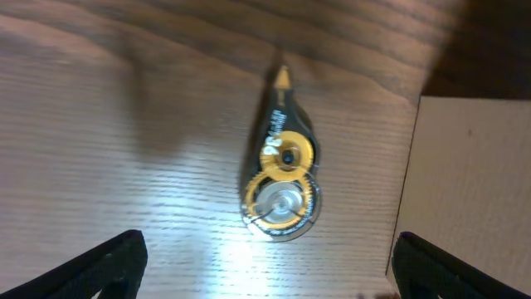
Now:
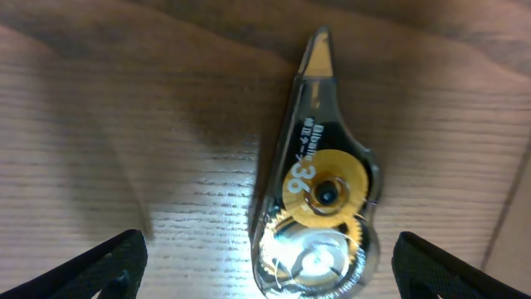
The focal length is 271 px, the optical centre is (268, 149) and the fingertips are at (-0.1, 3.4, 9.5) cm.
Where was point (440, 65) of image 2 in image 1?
[354, 87]
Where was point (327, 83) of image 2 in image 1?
[288, 92]
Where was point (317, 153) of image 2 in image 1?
[281, 132]
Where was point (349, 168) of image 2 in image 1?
[301, 143]
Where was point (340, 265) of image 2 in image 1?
[297, 208]
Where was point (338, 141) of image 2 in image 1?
[294, 126]
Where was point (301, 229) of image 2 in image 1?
[272, 183]
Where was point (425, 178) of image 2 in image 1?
[350, 157]
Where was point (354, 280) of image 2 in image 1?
[305, 218]
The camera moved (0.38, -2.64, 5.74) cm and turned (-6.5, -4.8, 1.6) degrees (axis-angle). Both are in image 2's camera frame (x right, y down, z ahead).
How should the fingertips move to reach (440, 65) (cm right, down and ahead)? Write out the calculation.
Match in image 1: (354, 87)
Lens distortion: small
Without the rotation = (354, 87) rotated by (6.5, 4.8, -1.6) degrees = (381, 48)
Parallax in x = 381 - 440 = -59 px
Pixels from centre = 381 - 268 = 113 px
Depth = (focal length × move right - pixels from centre × move ahead) / parallax = (271 × 0.38 - 113 × 5.74) / (-59) = (102.98 - 648.62) / (-59) = -545.64 / (-59) = 9.2 cm
Right of the camera = (x - centre x) × depth / focal length = (440 - 268) × 9.2 / 271 = 5.8 cm
Down from the camera = (y - centre y) × depth / focal length = (65 - 149) × 9.2 / 271 = -2.9 cm
From the fingertips = (right, down, depth) - fingertips = (5.8, -2.9, 9.2) - (-0.1, 3.4, 9.5) = (5.9, -6.3, -0.3) cm
Between the fingers? no
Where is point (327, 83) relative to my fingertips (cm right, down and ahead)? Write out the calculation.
Match in image 1: (288, 92)
Lens distortion: small
Without the rotation = (288, 92) rotated by (6.5, 4.8, -1.6) degrees = (310, 57)
Parallax in y = 57 - 83 = -26 px
Pixels from centre = 57 - 149 = -92 px
Depth = (focal length × move down - pixels from centre × move ahead) / parallax = (271 × (-2.64) - (-92) × 5.74) / (-26) = (-715.44 - (-528.08)) / (-26) = -187.36 / (-26) = 7.2 cm
Right of the camera = (x - centre x) × depth / focal length = (327 - 268) × 7.2 / 271 = 1.6 cm
Down from the camera = (y - centre y) × depth / focal length = (83 - 149) × 7.2 / 271 = -1.8 cm
From the fingertips = (right, down, depth) - fingertips = (1.6, -1.8, 7.2) - (-0.1, 3.4, 9.5) = (1.7, -5.2, -2.3) cm
Between the fingers? no
